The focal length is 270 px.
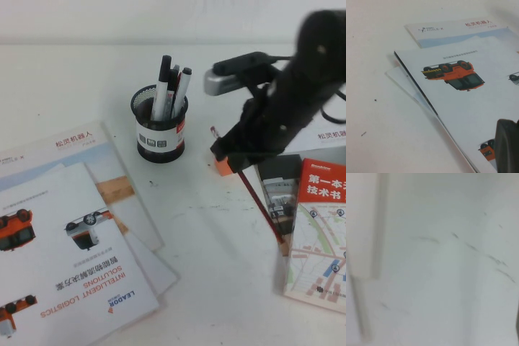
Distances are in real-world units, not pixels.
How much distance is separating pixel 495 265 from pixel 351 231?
131 mm

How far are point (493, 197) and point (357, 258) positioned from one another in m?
0.131

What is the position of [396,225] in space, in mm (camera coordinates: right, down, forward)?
(-33, -31, 249)

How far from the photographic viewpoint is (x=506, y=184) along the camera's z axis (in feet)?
0.773

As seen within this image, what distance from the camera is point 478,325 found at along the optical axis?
0.243 m

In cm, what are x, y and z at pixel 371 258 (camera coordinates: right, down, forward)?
(-5.5, -0.1, 24.7)

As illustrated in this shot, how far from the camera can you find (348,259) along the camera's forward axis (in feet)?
0.806

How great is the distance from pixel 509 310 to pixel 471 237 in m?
0.071

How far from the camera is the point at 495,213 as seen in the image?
0.782 ft

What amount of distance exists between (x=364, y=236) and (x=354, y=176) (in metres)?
0.052

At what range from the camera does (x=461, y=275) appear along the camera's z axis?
0.245 meters

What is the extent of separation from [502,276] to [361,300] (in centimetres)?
13.1

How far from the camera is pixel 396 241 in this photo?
9.83 inches

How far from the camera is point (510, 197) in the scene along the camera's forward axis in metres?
0.235

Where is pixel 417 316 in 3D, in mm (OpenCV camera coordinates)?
(-14, 52, 251)

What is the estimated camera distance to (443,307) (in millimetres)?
247

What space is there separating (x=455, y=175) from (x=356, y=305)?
14.8 centimetres

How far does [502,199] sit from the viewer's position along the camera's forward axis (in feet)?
0.776
